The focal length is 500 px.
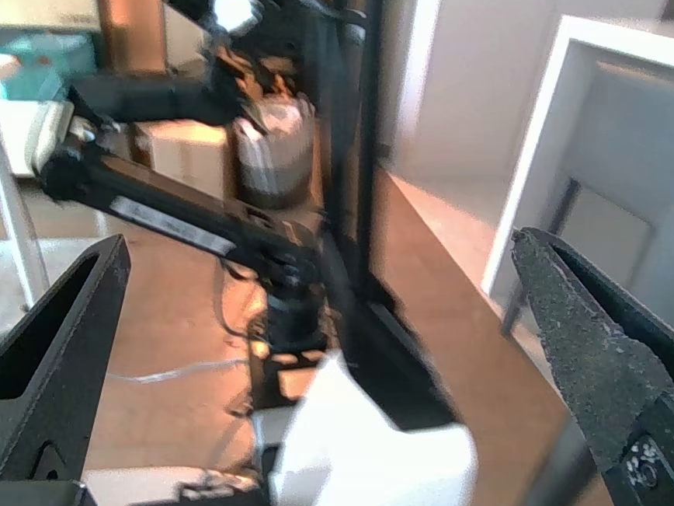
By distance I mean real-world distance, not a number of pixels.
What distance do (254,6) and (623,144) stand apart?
877 mm

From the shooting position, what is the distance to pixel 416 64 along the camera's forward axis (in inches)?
94.47

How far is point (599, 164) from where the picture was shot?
3.643 feet

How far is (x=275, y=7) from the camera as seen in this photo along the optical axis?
46.4cm

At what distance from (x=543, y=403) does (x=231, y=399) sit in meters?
0.819

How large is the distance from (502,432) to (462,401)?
118mm

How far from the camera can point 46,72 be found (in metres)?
1.934

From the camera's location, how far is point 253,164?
198.7 centimetres

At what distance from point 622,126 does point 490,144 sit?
5.279ft

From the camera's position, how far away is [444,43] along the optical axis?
7.685 feet

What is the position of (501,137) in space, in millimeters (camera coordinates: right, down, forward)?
(821, -580, 2605)

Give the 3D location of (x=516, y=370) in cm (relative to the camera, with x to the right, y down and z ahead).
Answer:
(49.8, 32.9, 143.2)

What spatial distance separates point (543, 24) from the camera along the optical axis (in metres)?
2.365

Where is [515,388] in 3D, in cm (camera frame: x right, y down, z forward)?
(47.5, 36.3, 137.0)

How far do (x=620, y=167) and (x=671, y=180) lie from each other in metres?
0.114

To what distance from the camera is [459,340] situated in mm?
1512

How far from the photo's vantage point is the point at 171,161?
191.9cm
